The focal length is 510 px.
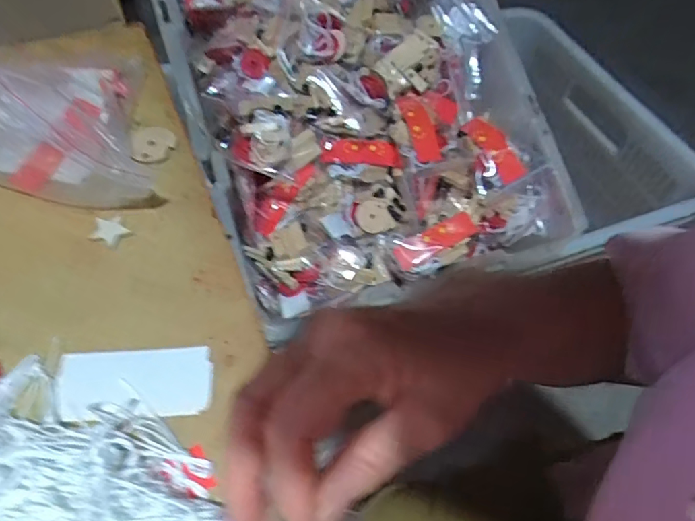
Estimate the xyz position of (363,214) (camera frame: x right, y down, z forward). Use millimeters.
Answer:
(17, -47, 518)

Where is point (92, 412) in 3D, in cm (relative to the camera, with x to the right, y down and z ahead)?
(-15.2, 9.1, 30.5)

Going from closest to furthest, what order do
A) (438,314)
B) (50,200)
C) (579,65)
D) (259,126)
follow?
1. (438,314)
2. (50,200)
3. (259,126)
4. (579,65)

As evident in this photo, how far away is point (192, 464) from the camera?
0.293 m

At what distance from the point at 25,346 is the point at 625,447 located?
0.374 metres

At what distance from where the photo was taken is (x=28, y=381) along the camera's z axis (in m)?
0.315

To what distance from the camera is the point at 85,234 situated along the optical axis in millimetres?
374

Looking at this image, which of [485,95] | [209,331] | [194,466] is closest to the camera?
[194,466]

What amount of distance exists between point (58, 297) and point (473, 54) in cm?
43.9

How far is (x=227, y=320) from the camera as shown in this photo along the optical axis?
0.343m

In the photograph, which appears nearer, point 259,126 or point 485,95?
point 259,126

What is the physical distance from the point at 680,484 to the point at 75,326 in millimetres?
365

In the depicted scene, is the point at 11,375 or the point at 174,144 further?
the point at 174,144

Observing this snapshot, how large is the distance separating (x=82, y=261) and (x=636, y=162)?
647mm

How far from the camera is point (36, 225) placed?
0.377 metres

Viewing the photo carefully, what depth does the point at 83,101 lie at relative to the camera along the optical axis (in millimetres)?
412

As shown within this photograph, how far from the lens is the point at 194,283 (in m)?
0.359

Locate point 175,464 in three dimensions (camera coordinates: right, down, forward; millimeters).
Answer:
(-98, 117, 292)

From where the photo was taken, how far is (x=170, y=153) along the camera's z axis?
41.6 centimetres

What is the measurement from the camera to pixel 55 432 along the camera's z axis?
11.49 inches

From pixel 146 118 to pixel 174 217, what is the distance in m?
0.111

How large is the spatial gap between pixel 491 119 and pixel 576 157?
26.7 cm
